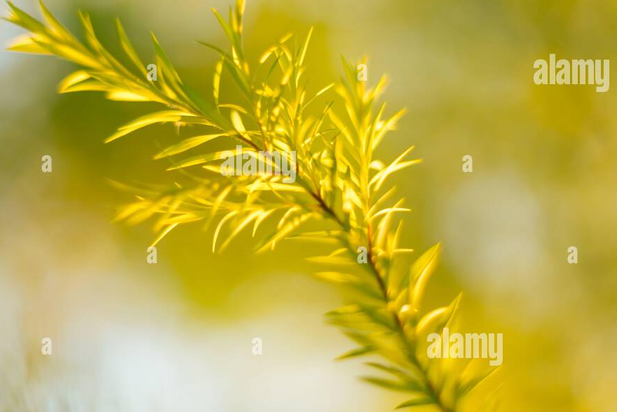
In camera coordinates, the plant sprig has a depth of 19 cm.
